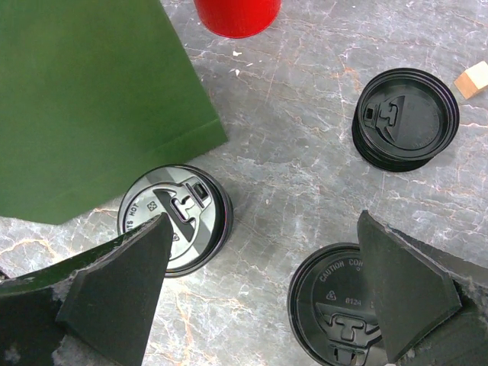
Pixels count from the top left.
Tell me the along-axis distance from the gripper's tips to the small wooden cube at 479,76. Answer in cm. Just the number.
22.5

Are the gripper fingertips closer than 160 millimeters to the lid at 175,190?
Yes.

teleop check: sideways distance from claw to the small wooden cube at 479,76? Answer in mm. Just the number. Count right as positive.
+225

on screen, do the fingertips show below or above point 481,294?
Above.

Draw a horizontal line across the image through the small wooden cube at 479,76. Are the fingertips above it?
No.

